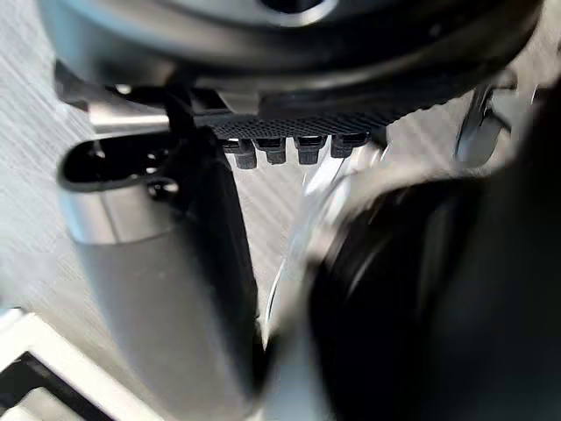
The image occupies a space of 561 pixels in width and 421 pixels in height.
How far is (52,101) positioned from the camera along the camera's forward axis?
690mm

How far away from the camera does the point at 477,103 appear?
487mm

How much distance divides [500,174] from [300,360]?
2.77 inches

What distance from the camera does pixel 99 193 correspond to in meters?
0.038

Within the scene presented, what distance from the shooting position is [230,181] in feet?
0.202

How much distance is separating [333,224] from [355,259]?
5.2 cm

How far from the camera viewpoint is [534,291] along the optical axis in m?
0.064

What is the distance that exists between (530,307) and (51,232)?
1.188 m

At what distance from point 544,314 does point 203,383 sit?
80mm

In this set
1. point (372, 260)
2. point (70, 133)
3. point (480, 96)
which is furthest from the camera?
point (70, 133)

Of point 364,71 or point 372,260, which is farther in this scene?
point 372,260

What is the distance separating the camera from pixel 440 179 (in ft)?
0.271

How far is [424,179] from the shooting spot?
8.8 cm

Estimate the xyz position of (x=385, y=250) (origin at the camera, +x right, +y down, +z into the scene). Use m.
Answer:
(0.026, 0.009, 0.070)

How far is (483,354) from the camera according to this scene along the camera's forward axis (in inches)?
1.92

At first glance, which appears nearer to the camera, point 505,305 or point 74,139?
point 505,305

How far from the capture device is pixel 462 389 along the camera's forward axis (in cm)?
6.3

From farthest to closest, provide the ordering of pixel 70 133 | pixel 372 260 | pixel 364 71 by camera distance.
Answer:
pixel 70 133 > pixel 372 260 > pixel 364 71

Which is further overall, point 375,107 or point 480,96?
point 480,96

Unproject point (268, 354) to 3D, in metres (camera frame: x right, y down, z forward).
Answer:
(-0.005, 0.042, 0.080)

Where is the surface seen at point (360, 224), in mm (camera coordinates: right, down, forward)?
(23, 3, 82)

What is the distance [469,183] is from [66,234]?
3.690 feet

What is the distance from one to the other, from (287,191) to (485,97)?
0.424m
